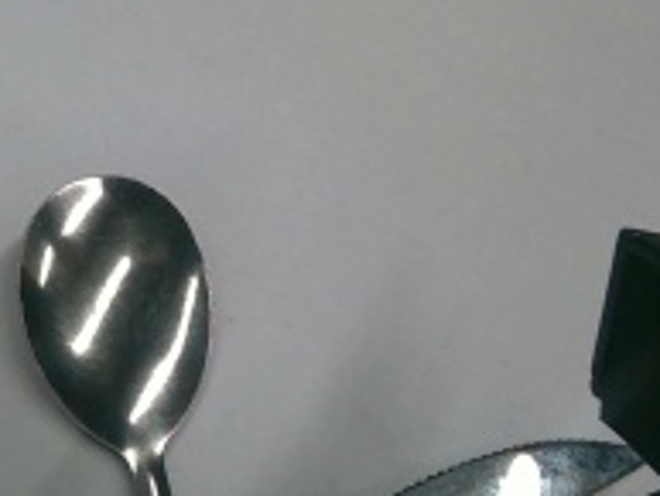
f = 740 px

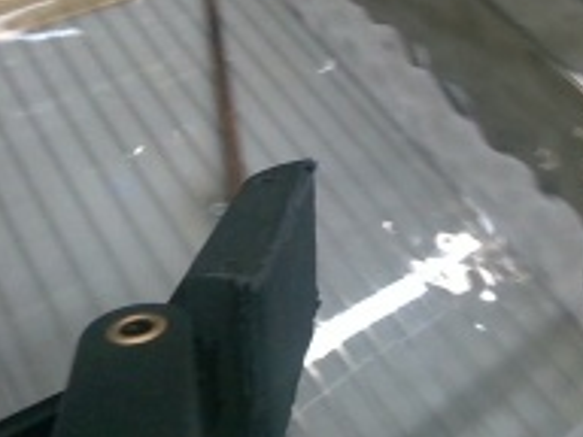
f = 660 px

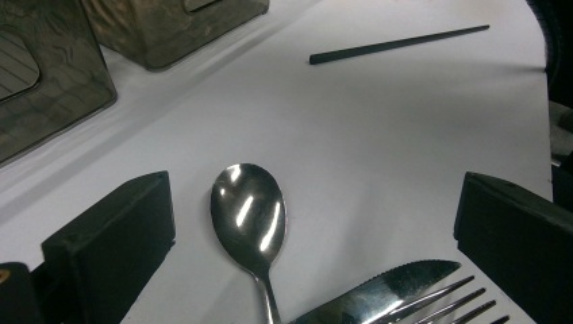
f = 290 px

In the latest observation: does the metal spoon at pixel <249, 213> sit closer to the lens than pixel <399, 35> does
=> yes
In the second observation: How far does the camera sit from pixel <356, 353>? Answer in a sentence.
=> The picture puts pixel <356, 353> at a depth of 7.7 in.
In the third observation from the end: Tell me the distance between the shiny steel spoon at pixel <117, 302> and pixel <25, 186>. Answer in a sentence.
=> distance from the shiny steel spoon at pixel <117, 302> to pixel <25, 186> is roughly 1.6 in
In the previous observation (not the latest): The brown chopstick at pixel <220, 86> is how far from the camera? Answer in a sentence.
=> The camera sees the brown chopstick at pixel <220, 86> at a depth of 9.9 in.
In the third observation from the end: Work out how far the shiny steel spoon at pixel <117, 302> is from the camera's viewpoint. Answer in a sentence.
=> The distance between the lens and the shiny steel spoon at pixel <117, 302> is 5.2 in.
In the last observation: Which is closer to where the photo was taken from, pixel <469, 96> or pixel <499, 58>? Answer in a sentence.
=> Between pixel <499, 58> and pixel <469, 96>, the nearer to the camera turns out to be pixel <469, 96>.
